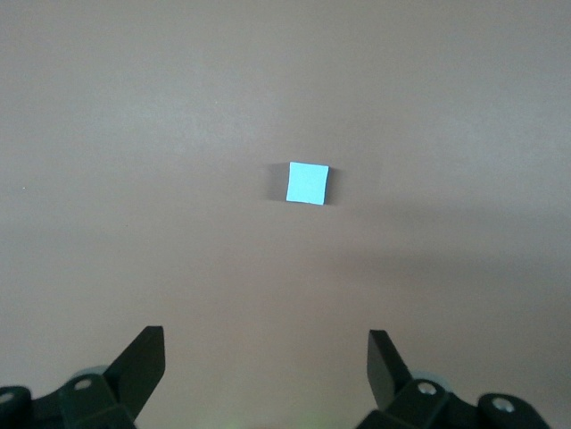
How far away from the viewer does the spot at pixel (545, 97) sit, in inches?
It's 21.9 in away.

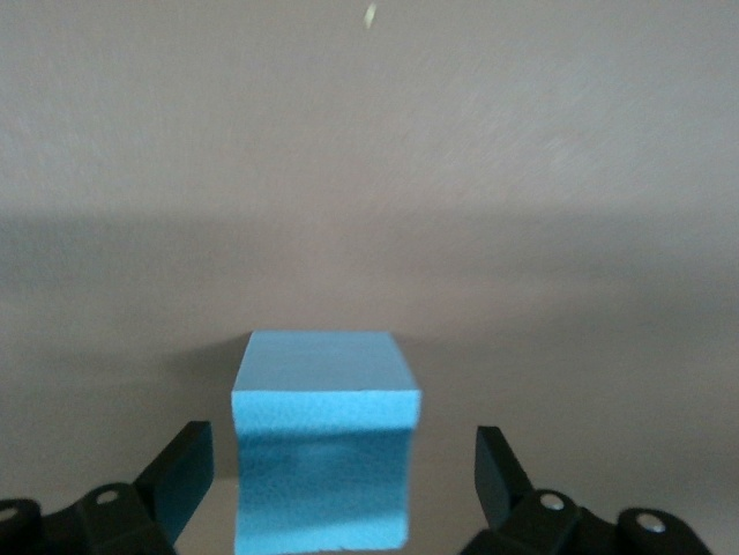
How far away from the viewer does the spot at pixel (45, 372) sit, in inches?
It's 7.2 in away.

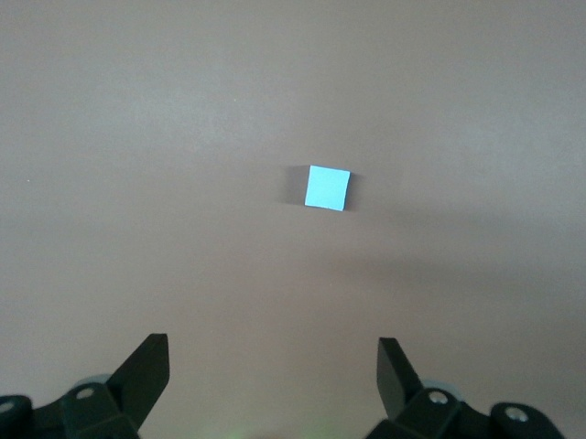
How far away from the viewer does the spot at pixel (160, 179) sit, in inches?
It's 23.7 in away.

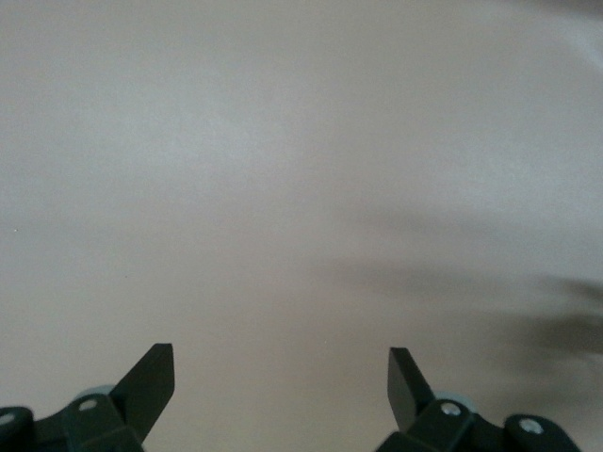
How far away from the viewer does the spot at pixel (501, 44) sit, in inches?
It's 21.9 in away.

